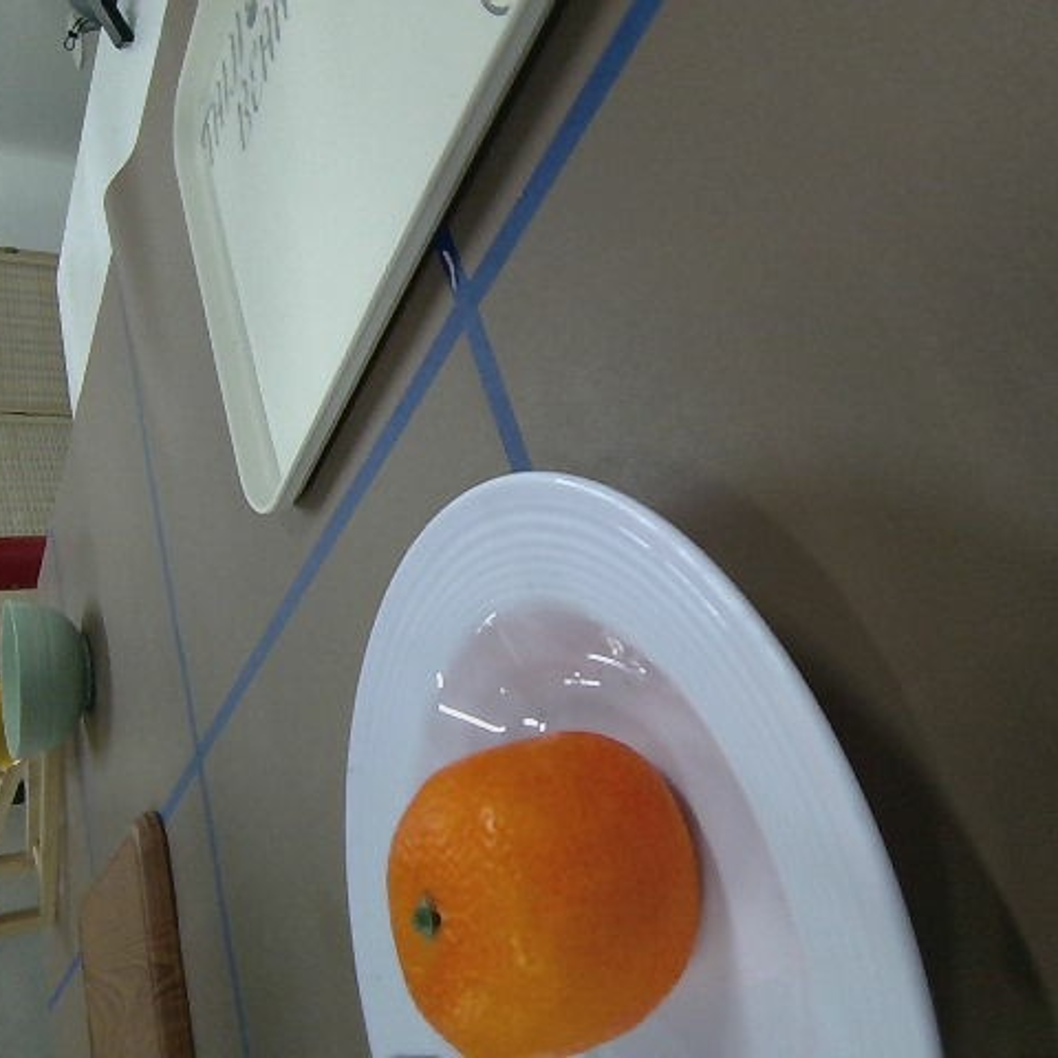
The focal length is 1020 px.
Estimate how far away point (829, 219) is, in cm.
20.3
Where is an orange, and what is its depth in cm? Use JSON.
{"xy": [541, 865], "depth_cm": 20.4}
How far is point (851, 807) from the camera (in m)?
0.154
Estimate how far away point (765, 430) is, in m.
0.219
